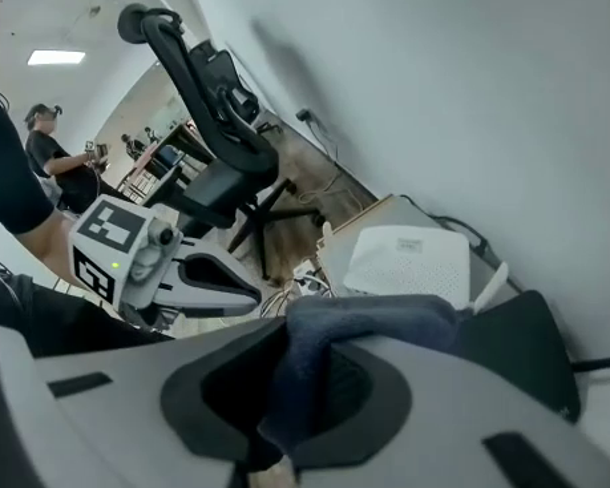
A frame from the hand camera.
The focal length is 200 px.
What's the additional depth of the point at <245, 193> compared with the cloth @ <368, 321>? In cm, please. About 61 cm.
From this vantage point, how far off is the point at <332, 61>? In cm, please. About 33 cm.
Please report the distance between the lens and the point at <291, 255>. In cm, please. About 97 cm.
Can you see whether the point at <234, 290> or the point at <190, 100> is farther from the camera? The point at <190, 100>.
depth from camera for the point at <448, 61>
In cm, please. About 14 cm.
How far apart, point to point, are the point at <193, 245> and the cloth @ <368, 321>? In cm, please. About 21 cm.
For this image, determine the depth of the point at <193, 245>. In cm, please. About 22 cm.
